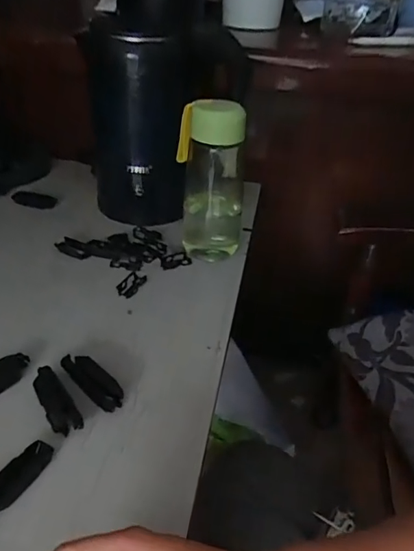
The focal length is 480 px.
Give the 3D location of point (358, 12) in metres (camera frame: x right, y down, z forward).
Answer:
(0.245, -0.424, 0.821)

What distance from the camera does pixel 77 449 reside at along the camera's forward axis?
39.4 centimetres

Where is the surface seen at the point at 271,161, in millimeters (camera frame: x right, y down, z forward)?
(127, -221, 968)

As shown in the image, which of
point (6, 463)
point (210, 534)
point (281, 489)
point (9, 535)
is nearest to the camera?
point (9, 535)

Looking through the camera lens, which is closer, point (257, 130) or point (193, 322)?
point (193, 322)

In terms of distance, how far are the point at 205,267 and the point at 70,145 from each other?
0.364m

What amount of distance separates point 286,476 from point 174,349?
185 mm

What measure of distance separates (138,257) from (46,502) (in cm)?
34.2

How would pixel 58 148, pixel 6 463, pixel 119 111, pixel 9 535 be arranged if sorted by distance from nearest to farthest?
pixel 9 535
pixel 6 463
pixel 119 111
pixel 58 148

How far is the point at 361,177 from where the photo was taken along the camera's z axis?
99.6 cm

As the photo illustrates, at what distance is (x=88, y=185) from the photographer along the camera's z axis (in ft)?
2.742

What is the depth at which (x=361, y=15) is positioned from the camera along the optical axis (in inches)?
32.22

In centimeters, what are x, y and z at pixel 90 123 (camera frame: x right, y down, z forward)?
(-18.1, -23.4, 77.5)

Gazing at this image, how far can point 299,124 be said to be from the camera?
872 mm

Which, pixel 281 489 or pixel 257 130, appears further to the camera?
pixel 257 130

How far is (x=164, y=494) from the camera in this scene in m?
0.385

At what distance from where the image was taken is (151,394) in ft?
1.462

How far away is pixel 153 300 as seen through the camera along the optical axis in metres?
0.571

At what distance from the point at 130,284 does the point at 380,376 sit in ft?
1.363

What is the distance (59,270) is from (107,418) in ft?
0.828

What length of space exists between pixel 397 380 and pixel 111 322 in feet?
1.435

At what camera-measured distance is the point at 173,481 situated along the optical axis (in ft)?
1.288

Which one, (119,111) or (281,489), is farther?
(119,111)
